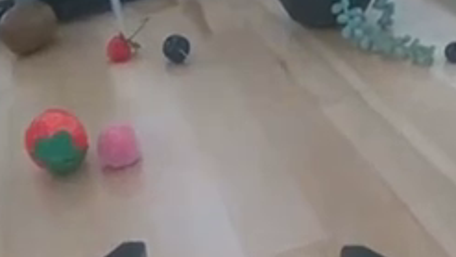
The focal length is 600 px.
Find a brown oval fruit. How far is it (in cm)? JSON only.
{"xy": [28, 26], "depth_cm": 60.8}
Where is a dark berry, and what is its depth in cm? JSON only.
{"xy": [176, 50], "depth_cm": 52.9}
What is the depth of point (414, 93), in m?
0.42
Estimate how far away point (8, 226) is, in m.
0.38
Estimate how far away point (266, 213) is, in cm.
34.3
